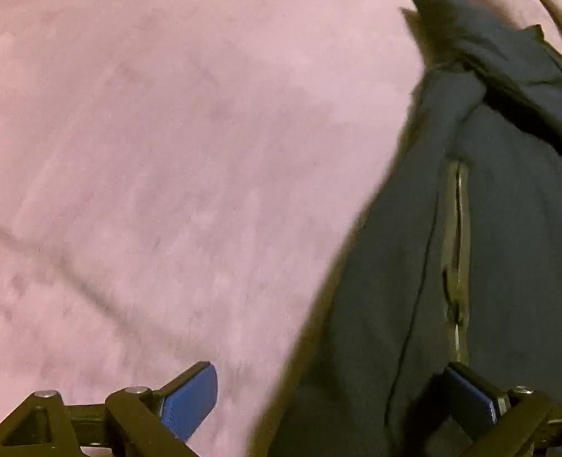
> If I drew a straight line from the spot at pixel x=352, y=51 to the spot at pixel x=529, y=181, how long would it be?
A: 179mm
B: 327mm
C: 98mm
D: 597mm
A
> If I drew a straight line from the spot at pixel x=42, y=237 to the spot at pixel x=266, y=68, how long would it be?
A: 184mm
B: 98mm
A
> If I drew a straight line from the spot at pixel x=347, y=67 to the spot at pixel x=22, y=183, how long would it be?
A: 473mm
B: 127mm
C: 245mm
C
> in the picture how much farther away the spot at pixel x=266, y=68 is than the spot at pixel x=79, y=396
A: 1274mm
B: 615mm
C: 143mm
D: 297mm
C
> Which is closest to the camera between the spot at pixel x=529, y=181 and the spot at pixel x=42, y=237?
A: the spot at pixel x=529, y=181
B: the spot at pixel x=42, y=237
B
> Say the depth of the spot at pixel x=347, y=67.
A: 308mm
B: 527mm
A
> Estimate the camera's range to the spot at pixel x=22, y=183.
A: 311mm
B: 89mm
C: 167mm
C
